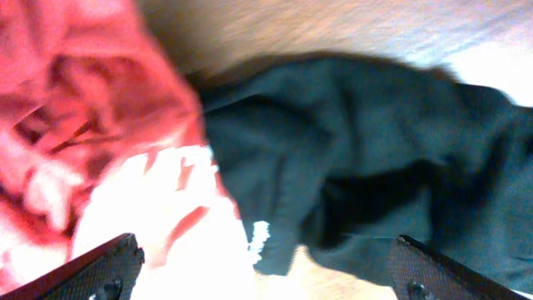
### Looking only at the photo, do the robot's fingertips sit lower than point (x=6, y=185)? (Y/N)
Y.

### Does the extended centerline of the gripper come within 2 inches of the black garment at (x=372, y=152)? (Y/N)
N.

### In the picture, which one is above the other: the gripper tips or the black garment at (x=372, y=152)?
The black garment at (x=372, y=152).

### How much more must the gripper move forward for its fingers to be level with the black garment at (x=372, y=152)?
9.8 centimeters.

